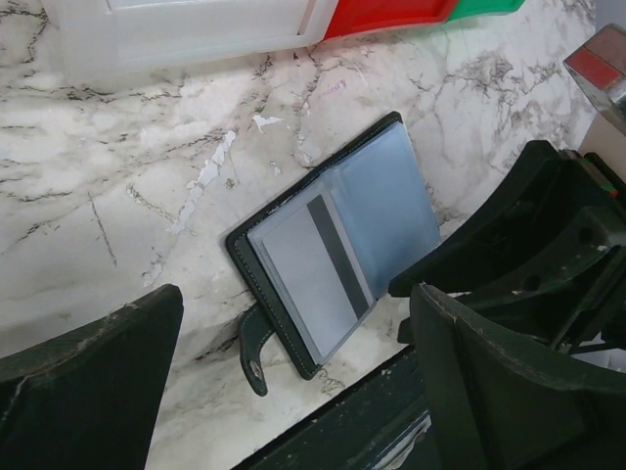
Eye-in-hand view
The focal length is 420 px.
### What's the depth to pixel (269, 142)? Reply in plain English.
Pixel (269, 142) sits 22.9 cm from the camera.

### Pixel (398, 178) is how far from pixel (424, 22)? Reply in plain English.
Pixel (424, 22) and pixel (398, 178) sit about 9.9 cm from each other.

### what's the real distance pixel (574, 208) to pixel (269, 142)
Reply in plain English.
The 3D distance between pixel (574, 208) and pixel (269, 142) comes to 16.1 cm.

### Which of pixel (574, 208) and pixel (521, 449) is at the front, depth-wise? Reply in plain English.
Between pixel (574, 208) and pixel (521, 449), the one more in the foreground is pixel (521, 449).

